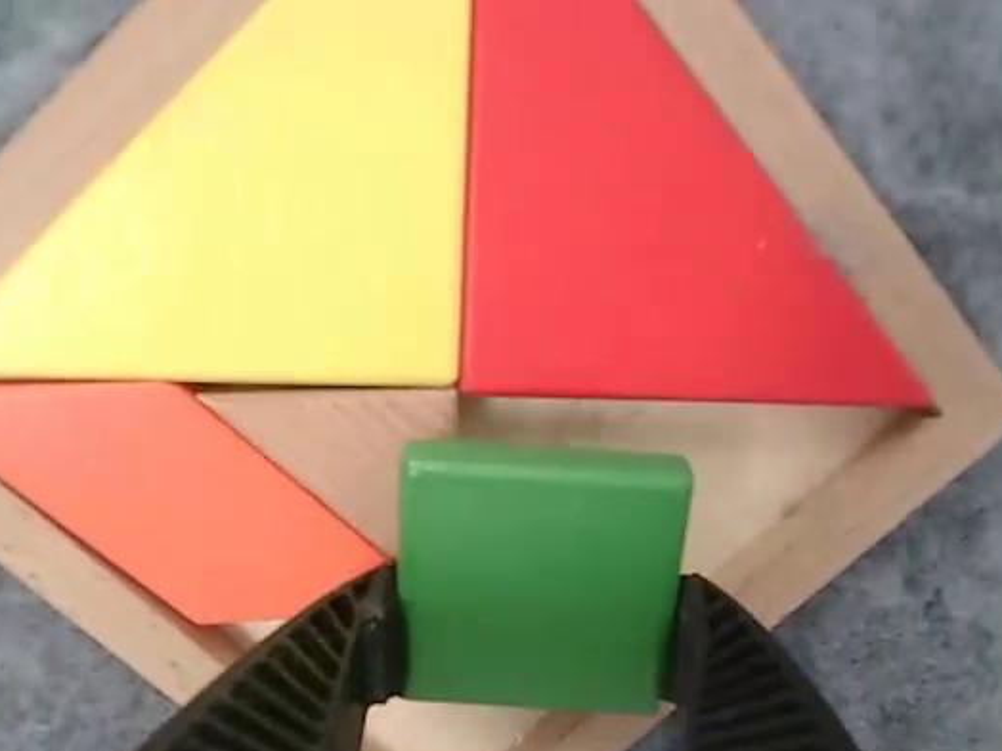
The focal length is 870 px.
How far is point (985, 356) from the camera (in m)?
0.126
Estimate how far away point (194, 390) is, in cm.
11.6
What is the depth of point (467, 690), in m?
0.116
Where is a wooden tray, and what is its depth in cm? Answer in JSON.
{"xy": [966, 409], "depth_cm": 12.8}
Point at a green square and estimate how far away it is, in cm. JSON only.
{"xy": [545, 562], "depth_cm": 10.9}
